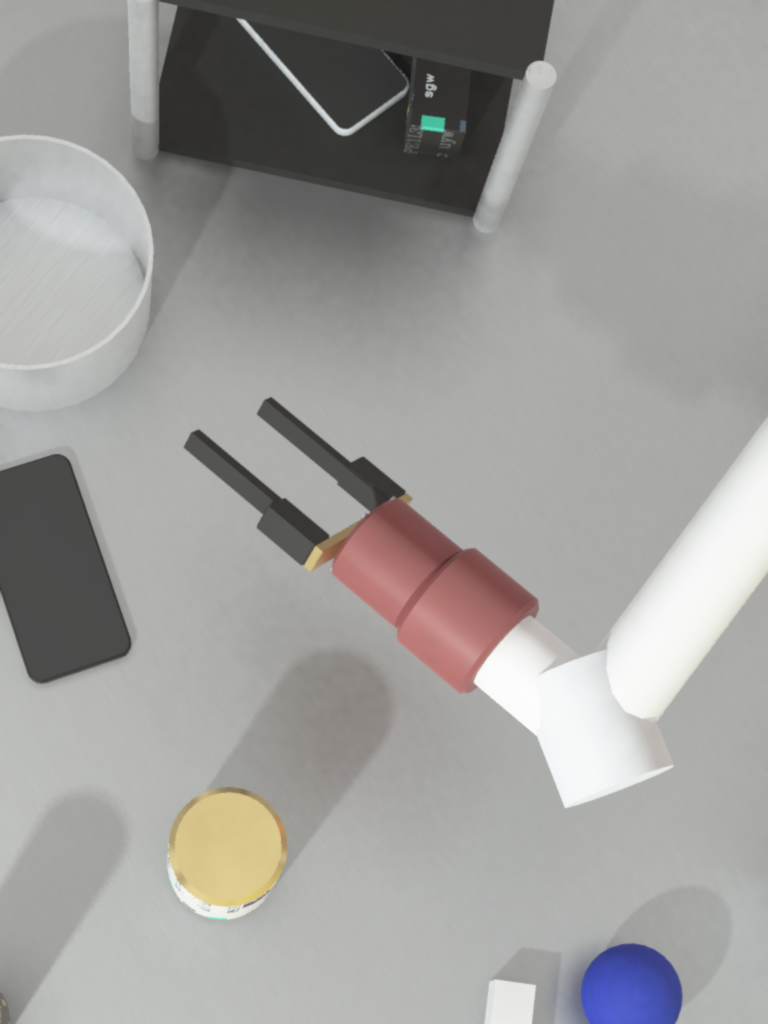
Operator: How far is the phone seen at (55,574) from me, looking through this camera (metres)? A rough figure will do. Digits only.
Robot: 1.4
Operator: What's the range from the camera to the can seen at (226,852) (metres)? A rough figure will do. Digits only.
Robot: 1.3
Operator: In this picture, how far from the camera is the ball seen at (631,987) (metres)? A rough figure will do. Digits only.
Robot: 1.3
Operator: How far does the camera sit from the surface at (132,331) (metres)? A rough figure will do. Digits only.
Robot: 1.4
